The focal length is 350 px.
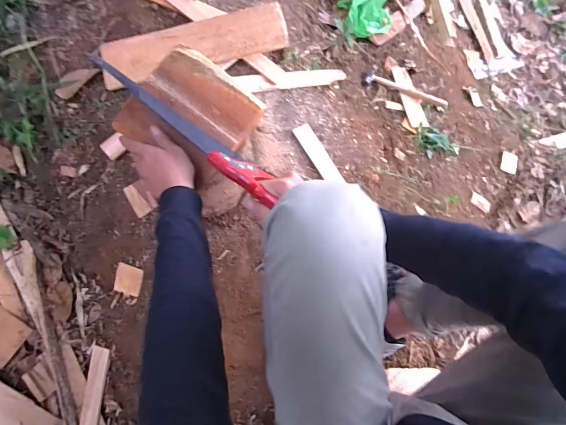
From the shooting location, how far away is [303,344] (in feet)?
1.075

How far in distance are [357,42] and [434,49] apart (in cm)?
27.3

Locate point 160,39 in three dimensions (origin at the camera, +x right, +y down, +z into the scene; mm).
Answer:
(-260, -371, 772)

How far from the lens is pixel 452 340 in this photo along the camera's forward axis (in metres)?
0.790

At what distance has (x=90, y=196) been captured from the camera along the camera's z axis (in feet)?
2.552

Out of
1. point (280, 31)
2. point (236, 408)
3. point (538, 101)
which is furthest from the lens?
point (538, 101)

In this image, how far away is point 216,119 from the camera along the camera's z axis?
59.1 cm

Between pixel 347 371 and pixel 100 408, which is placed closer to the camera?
pixel 347 371

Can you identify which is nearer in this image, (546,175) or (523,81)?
(546,175)

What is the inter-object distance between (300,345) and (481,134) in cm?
97.8

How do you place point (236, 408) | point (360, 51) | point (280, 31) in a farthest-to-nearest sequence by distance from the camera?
point (360, 51), point (280, 31), point (236, 408)

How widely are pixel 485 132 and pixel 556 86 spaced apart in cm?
56.0

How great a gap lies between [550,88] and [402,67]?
0.719 metres

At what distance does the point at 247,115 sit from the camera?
0.594m

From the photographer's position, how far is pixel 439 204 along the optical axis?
900mm

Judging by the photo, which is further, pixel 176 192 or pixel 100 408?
pixel 100 408

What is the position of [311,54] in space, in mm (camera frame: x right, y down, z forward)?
(74, -392, 873)

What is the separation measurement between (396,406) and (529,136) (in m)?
1.033

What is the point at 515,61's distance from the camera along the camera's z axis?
4.199 ft

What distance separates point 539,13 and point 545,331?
163.8 cm

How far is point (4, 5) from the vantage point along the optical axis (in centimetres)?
76.3

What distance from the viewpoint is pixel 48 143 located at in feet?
2.691

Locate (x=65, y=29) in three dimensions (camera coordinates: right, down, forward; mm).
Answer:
(-463, -392, 781)
